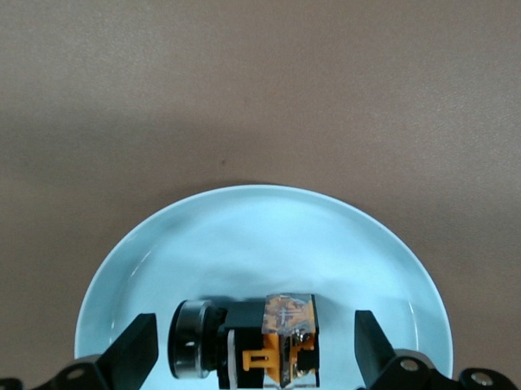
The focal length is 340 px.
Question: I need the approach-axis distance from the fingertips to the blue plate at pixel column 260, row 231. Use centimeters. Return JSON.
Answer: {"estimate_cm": 1.3}

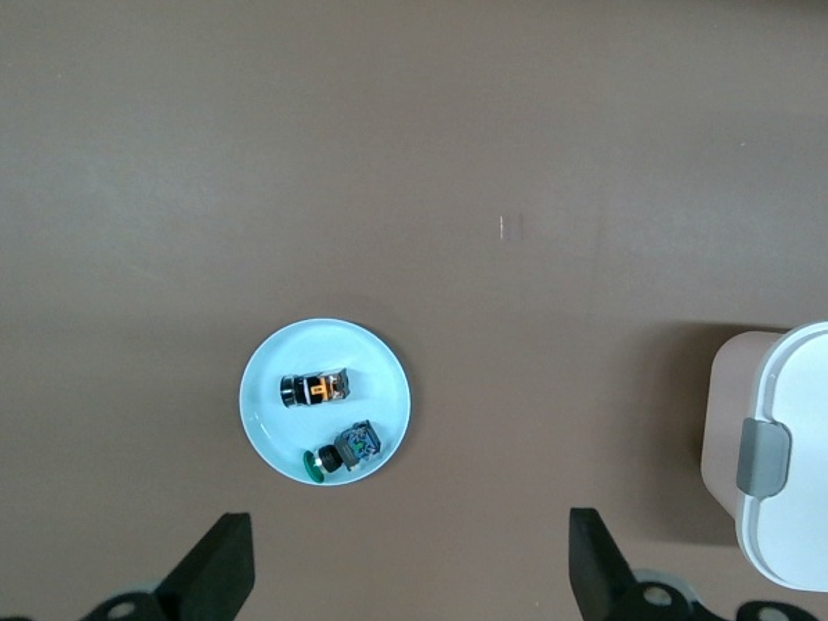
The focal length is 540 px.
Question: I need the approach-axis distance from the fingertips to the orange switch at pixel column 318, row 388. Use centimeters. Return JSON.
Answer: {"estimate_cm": 39.9}

